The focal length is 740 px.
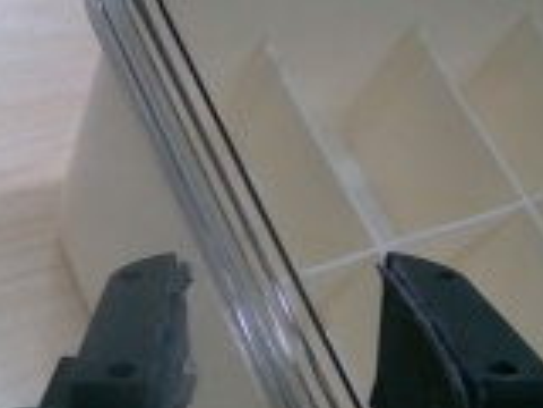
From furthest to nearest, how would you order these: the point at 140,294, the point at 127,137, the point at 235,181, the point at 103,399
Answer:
the point at 127,137 > the point at 235,181 > the point at 140,294 > the point at 103,399

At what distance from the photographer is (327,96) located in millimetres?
237

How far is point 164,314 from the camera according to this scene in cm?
8.8

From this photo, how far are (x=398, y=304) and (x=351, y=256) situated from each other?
0.08 m

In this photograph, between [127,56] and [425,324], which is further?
[127,56]

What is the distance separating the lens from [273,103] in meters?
0.20

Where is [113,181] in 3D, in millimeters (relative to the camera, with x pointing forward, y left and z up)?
(158, 34, 5)

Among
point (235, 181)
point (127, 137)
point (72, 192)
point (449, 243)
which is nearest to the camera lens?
point (235, 181)

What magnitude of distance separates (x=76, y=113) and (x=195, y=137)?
0.11m

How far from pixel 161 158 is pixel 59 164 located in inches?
3.75

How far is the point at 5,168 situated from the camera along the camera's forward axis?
0.20 metres

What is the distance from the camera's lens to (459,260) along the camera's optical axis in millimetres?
225

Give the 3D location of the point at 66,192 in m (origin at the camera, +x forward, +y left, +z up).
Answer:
(0.181, 0.051, 0.003)

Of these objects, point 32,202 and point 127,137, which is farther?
point 32,202

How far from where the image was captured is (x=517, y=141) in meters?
0.27

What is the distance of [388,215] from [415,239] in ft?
0.19

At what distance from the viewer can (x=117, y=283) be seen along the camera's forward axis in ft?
0.31

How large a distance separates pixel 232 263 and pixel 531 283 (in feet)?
0.45

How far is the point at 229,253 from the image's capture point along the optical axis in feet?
0.32

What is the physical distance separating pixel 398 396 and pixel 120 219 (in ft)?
0.28

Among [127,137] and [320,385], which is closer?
[320,385]

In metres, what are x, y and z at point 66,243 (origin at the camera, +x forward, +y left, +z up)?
(0.188, 0.053, -0.010)

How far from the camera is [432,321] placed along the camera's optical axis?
0.09 metres
